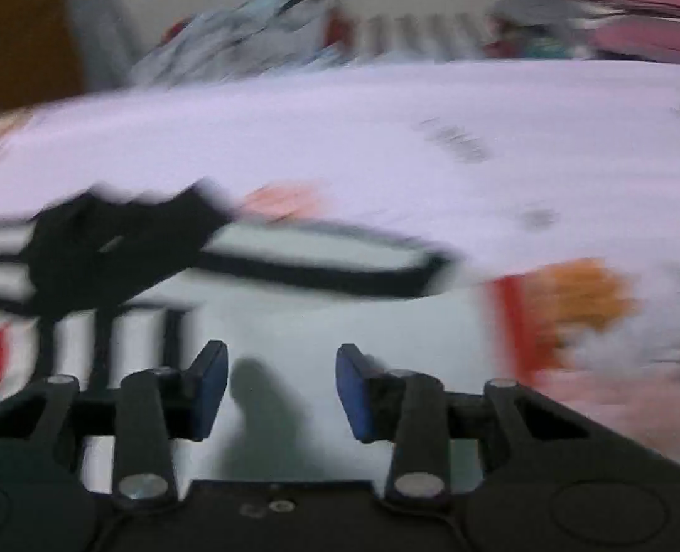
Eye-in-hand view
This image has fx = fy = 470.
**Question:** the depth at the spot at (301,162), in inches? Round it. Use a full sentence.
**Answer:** The range from the camera to the spot at (301,162) is 12 inches.

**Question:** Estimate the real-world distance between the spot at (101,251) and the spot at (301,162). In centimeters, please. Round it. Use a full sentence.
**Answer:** From the spot at (101,251) to the spot at (301,162) it is 14 centimeters.

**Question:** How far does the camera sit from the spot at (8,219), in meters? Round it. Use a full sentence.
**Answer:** The z-distance from the camera to the spot at (8,219) is 0.31 meters.

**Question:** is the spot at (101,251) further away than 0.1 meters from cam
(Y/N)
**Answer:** Y.

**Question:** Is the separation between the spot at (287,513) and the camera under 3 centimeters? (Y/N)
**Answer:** N.

